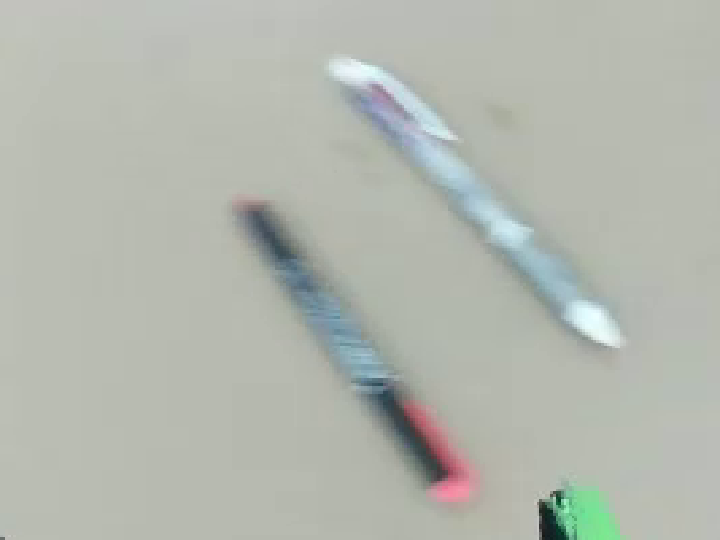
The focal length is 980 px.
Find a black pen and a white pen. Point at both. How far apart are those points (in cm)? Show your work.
Black pen: at (354, 355), depth: about 34.0 cm
White pen: at (378, 93), depth: about 36.4 cm
Offset across the image: about 9.7 cm
Depth offset = 36.4 - 34.0 = 2.4 cm
Distance = sqrt(offset across the image^2 + depth offset^2) = sqrt(9.7^2 + 2.4^2) = 10.0 cm
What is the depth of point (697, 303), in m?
0.322
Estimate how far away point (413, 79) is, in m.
0.369
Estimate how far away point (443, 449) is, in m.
0.328
